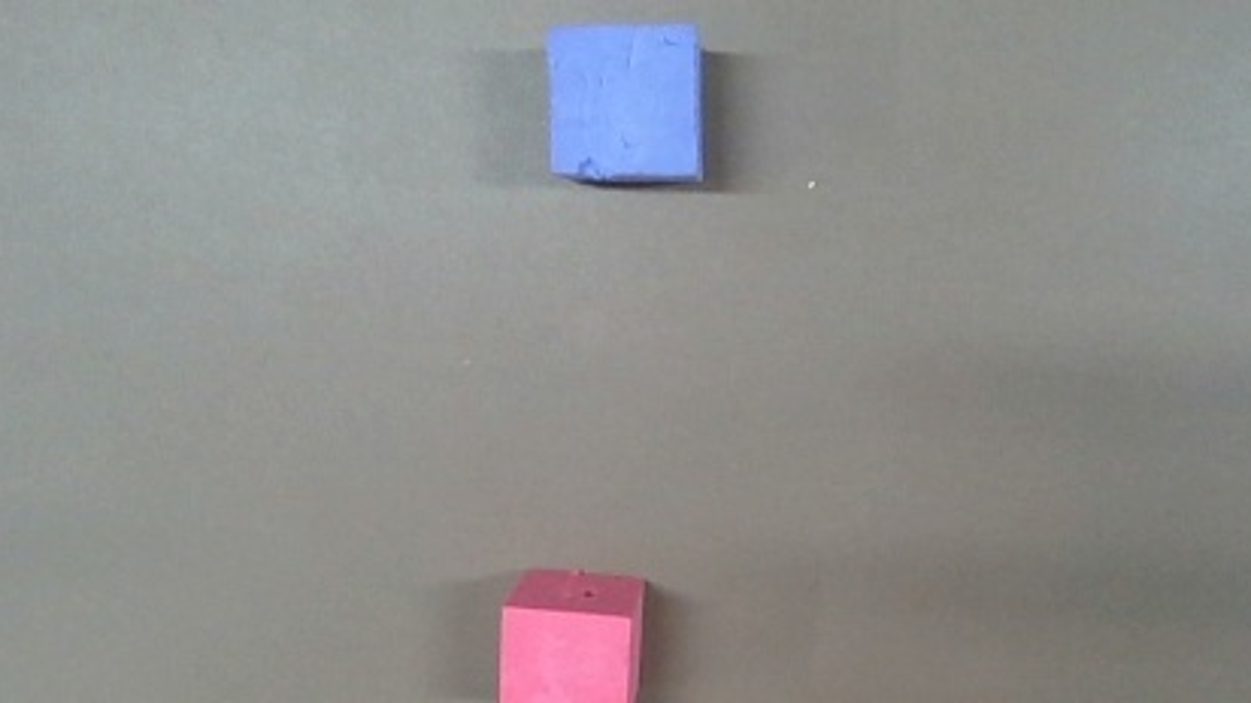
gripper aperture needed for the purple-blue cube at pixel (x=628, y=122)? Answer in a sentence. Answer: The purple-blue cube at pixel (x=628, y=122) has a width of 6.1 cm.
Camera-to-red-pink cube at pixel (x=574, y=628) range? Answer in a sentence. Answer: The depth at the red-pink cube at pixel (x=574, y=628) is 53.6 cm.
